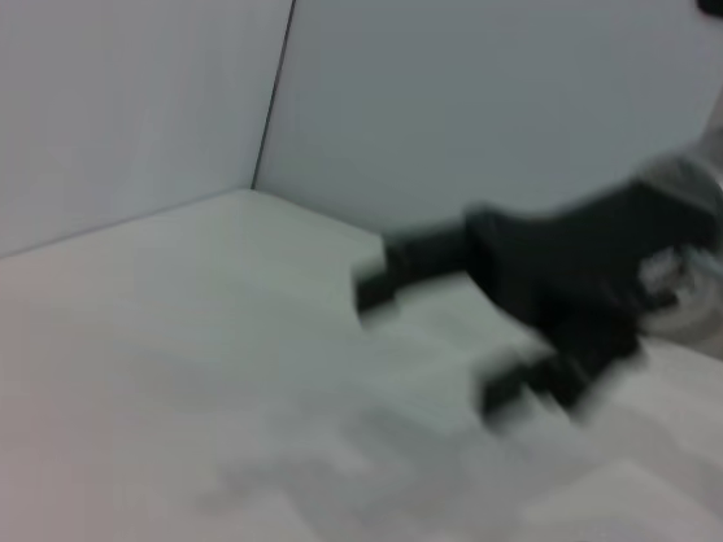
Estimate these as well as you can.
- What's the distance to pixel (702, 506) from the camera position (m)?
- 0.45 metres
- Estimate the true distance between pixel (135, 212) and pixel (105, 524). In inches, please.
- 14 inches
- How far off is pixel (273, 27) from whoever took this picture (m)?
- 0.74 metres
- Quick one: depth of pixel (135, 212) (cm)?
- 62 centimetres
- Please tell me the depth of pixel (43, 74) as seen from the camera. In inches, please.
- 18 inches
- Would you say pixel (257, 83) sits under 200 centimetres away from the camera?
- yes
